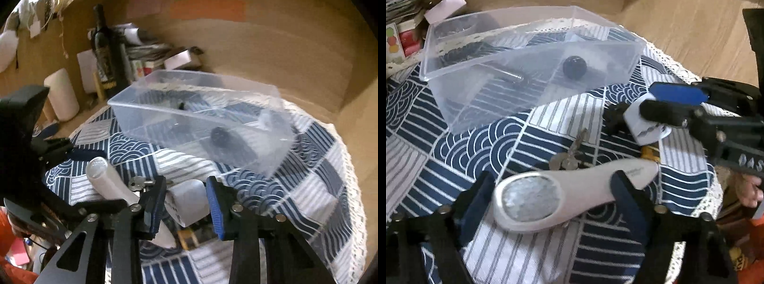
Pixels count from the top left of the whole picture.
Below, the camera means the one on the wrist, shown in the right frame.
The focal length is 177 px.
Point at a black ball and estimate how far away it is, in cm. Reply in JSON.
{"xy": [575, 66], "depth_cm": 17.1}
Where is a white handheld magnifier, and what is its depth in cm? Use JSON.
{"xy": [553, 196], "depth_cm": 9.9}
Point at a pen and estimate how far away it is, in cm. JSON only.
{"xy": [507, 76], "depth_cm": 13.7}
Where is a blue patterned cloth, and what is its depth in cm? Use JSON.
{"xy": [409, 136], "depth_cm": 14.2}
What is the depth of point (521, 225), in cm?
9.2
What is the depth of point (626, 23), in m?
0.425
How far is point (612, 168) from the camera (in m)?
0.125
